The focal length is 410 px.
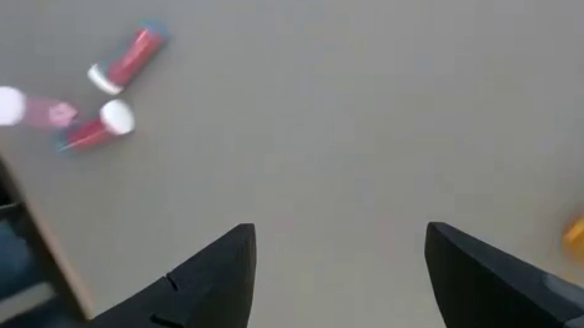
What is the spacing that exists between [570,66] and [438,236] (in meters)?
0.239

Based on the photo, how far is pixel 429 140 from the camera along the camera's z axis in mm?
283

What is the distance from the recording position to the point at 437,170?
0.926ft

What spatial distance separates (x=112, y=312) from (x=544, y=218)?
0.284 meters

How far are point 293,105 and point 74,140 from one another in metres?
0.180

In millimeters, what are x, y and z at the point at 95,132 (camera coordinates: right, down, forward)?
(-154, -24, 327)

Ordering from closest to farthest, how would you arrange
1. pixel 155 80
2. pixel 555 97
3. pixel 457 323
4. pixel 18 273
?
pixel 457 323
pixel 555 97
pixel 155 80
pixel 18 273

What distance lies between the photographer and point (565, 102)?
26.3cm

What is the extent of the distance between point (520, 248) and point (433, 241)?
212 mm

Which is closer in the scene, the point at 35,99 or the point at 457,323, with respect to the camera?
the point at 457,323

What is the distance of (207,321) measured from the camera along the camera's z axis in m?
0.071

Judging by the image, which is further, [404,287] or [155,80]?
[155,80]

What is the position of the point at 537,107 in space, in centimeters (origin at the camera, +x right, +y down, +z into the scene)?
(16.6, -3.8, 26.7)

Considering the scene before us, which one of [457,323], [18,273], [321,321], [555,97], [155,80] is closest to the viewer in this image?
[457,323]

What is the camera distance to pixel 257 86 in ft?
1.025

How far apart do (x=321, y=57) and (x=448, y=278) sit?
0.236 metres

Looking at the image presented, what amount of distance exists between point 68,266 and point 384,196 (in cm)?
27.1

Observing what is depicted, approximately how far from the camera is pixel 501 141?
0.894 ft

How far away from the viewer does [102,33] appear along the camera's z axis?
0.342 m

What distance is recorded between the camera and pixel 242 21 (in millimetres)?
315

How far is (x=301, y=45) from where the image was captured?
11.99 inches

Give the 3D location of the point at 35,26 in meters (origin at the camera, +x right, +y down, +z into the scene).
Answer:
(-0.217, -0.116, 0.357)
